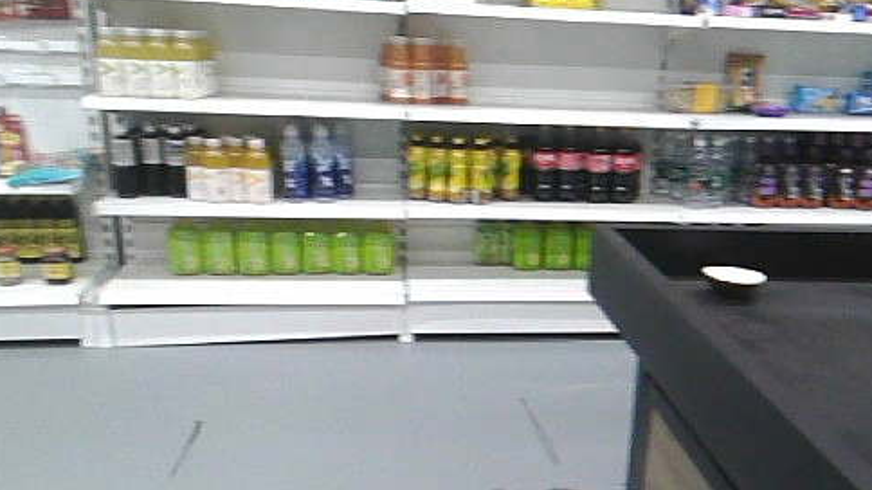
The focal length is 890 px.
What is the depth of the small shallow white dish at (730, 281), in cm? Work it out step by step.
True span ≈ 6.0 cm
Edges: (707, 281), (766, 281)
Span in the image = 766 - 707 = 59 px
Depth = focal length * true span / span in the image = 890 * 6.0 / 59 = 90.5 cm
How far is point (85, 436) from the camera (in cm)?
216.1
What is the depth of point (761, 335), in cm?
81.5
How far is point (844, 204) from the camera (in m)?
3.071
